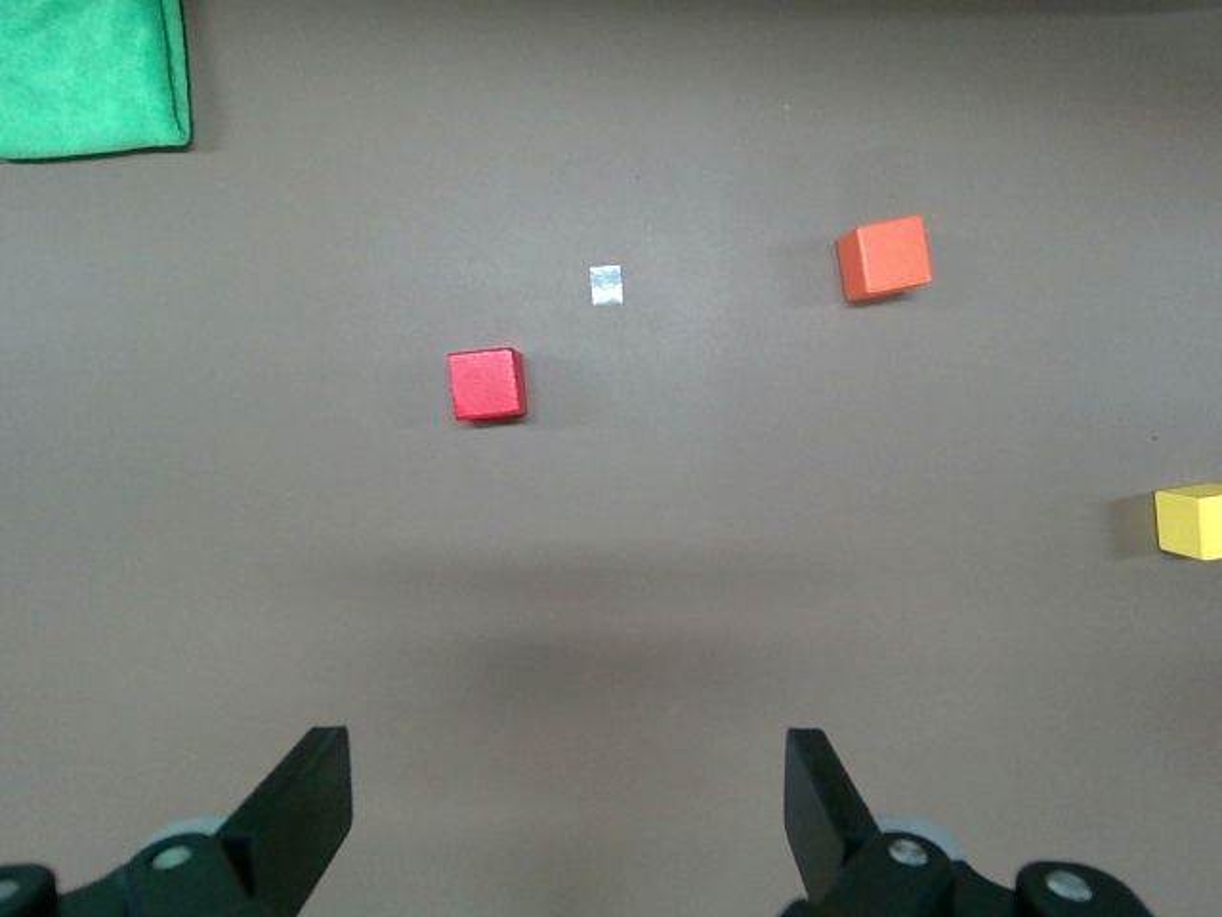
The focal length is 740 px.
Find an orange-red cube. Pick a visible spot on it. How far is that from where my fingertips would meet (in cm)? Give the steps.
Where the fingertips would meet: pixel (570, 746), depth: about 16.4 cm
Orange-red cube: pixel (883, 258), depth: about 53.5 cm
Ahead = object depth - fingertip depth = 53.5 - 16.4 = 37.1 cm
Right of the fingertips: about 20.4 cm
Down from the fingertips: about -21.3 cm
Straight-line distance = sqrt(ahead^2 + right^2 + down^2) = sqrt(37.1^2 + 20.4^2 + (-21.3)^2) = 47.4 cm
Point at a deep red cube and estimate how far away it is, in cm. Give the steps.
Location: (487, 383)
Edges: (451, 389), (523, 382)
Span in the image = sqrt((523 - 451)^2 + (389 - 382)^2) = 72 px
Actual span: about 5.3 cm
Depth = focal length * actual span / span in the image = 740 * 5.3 / 72 = 54.5 cm
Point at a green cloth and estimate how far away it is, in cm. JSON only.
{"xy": [94, 79], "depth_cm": 54.5}
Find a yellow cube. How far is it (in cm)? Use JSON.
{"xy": [1188, 522], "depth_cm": 57.4}
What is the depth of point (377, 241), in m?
0.57
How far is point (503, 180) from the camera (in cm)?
57.1
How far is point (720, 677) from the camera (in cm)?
61.2
